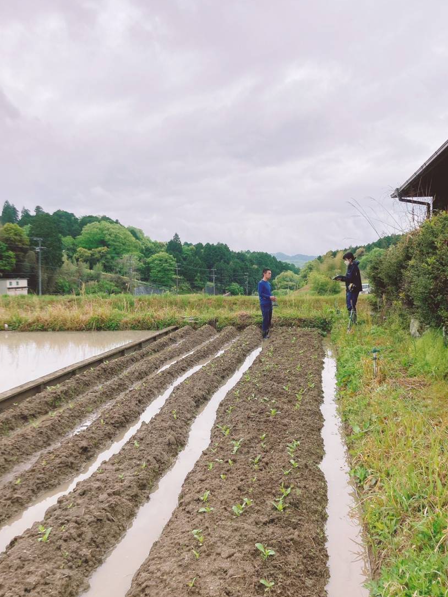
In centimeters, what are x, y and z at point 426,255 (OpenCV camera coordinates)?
(341, -73, 662)

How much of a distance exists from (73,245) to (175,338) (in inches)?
2668

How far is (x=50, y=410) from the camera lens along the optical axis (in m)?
5.99

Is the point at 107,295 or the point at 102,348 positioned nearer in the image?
the point at 102,348

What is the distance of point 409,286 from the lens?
790 cm

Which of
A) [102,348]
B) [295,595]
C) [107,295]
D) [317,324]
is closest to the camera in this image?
[295,595]

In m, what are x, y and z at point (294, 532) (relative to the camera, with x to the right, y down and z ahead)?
(0.52, 1.71, 2.85)

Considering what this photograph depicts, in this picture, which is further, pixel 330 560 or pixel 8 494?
pixel 8 494

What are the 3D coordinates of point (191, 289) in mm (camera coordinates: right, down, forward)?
(-5302, -1489, 63034)

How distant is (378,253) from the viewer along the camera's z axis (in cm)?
1291

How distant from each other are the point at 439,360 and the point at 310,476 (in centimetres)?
312

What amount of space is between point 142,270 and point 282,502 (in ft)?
234

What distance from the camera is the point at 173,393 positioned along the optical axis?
21.0 ft

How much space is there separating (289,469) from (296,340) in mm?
7287

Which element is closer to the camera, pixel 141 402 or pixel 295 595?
pixel 295 595

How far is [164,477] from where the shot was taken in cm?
402

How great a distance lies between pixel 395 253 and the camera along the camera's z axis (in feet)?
30.7

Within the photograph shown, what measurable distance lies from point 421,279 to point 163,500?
16.7 feet

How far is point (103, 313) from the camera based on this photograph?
1432cm

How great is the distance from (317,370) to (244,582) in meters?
5.65

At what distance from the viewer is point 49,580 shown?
8.05 feet

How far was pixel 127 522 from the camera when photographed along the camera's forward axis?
3.26m

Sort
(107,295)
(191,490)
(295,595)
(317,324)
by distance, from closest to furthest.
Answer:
(295,595) → (191,490) → (317,324) → (107,295)
